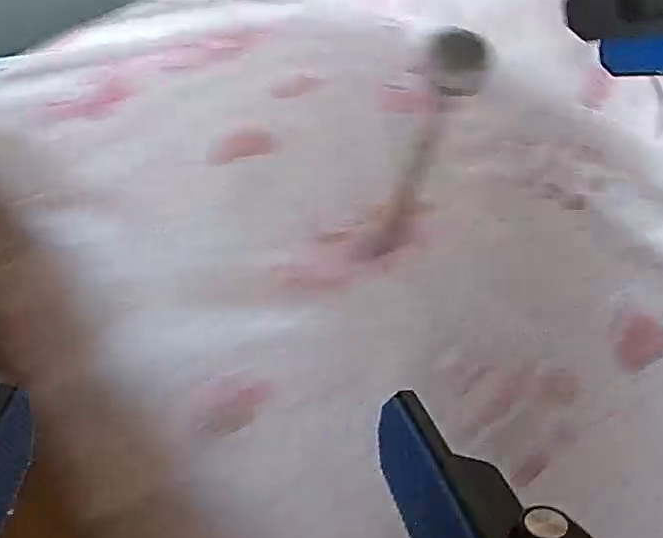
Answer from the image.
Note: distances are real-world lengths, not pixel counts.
pixel <656, 396> ↔ pixel <437, 444> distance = 16.8 centimeters
pixel <274, 198> depth from viewpoint = 28.5 centimeters
pink-flowered tablecloth position in the image = <557, 376>
